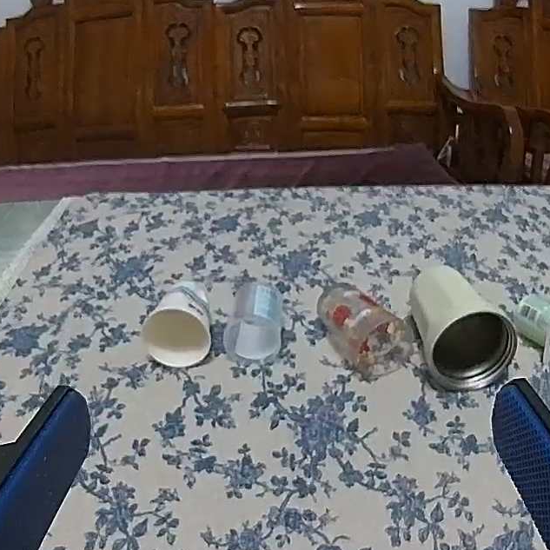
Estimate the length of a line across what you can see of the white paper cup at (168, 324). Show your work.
Real span ≈ 6.8 cm
Edge pixels: (143, 324), (209, 324)
Span in pixels = 209 − 143 = 66 px
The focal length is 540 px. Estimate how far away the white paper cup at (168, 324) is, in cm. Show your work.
Depth = focal length × real span / span in pixels = 540 × 6.8 / 66 = 55.6 cm
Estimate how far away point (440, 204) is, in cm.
93.0
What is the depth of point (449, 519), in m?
0.364
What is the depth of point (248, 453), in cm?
43.5
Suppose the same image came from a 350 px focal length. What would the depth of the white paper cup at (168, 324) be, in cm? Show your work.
Depth = focal length × real span / span in pixels = 350 × 6.8 / 66 = 36.1 cm
